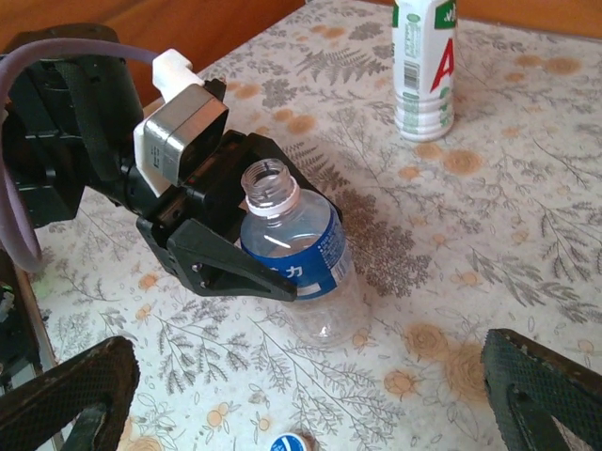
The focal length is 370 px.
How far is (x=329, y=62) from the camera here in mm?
581

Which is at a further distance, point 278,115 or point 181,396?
point 278,115

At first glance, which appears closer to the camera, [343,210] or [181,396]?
[181,396]

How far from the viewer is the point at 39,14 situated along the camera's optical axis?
0.542m

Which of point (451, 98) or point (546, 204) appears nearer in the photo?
point (546, 204)

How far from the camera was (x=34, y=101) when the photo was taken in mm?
217

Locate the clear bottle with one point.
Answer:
[293,252]

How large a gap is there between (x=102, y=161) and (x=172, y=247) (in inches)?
3.38

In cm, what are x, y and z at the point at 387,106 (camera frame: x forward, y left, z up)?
(47.7, -11.1, 16.0)

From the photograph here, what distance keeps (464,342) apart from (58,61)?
32.5cm

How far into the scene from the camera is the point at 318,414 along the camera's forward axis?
0.272 metres

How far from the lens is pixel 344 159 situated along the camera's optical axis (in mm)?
435

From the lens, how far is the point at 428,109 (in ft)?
1.252

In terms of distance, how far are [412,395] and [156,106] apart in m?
0.593

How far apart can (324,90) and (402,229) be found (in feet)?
0.920

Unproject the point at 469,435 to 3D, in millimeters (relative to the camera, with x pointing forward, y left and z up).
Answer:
(242, -112, -138)

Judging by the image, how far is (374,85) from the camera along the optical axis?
20.22 inches

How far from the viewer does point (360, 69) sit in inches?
21.50
